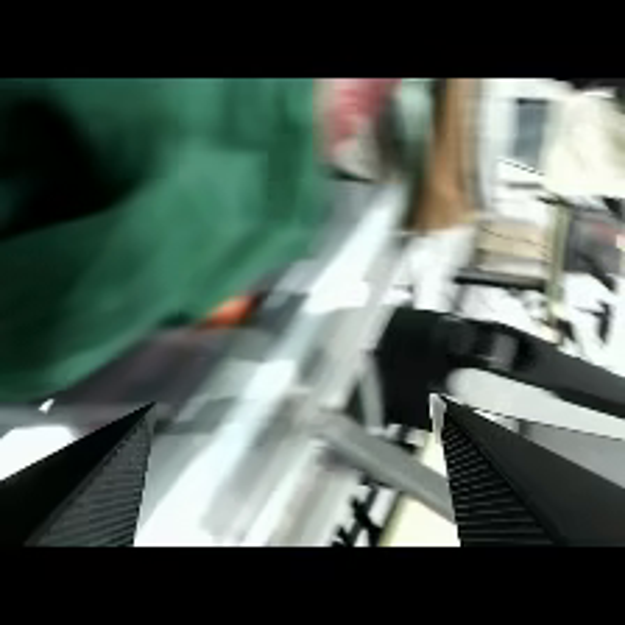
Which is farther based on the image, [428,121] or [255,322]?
[428,121]

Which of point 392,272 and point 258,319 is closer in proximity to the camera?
point 258,319

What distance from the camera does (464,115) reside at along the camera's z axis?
81.0 centimetres

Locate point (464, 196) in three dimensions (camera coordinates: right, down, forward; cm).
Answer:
(22.9, -16.7, 88.4)

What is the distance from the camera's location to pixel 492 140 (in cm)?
87.9

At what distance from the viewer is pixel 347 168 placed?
0.690 meters

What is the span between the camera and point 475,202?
3.011 feet

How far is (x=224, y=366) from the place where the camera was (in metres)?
0.517

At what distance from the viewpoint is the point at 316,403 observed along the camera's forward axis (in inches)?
24.96

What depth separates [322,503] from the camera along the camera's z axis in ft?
2.247

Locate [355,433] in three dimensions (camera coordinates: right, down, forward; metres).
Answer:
(0.059, 0.101, 0.612)

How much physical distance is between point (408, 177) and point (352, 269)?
0.205 meters

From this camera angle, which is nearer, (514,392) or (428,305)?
(514,392)

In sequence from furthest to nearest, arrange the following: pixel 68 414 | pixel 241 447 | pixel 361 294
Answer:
pixel 361 294 > pixel 241 447 > pixel 68 414

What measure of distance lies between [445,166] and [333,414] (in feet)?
1.234

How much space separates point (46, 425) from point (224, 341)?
0.185m

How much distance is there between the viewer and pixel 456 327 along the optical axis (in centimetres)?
72.4

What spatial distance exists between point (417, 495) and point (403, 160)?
0.434 metres

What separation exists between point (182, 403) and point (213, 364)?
0.147 feet

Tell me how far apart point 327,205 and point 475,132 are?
0.297 meters

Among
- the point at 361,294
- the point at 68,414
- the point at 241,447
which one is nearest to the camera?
the point at 68,414

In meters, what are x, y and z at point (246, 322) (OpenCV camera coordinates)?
(-0.036, -0.001, 0.549)

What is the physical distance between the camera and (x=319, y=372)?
2.125ft
